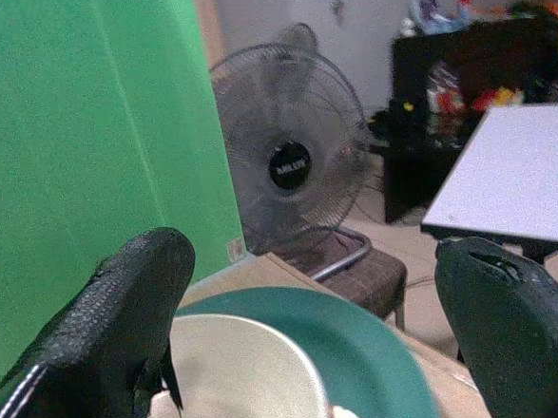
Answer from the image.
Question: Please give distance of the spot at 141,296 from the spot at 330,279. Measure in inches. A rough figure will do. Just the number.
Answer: 29

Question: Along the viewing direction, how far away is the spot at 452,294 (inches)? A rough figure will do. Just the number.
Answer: 4

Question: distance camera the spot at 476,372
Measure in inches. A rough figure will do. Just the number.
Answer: 3

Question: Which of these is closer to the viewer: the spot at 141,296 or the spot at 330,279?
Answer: spot at 141,296

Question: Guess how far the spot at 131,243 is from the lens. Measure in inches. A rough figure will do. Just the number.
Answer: 3

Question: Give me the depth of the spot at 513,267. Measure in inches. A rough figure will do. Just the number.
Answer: 3

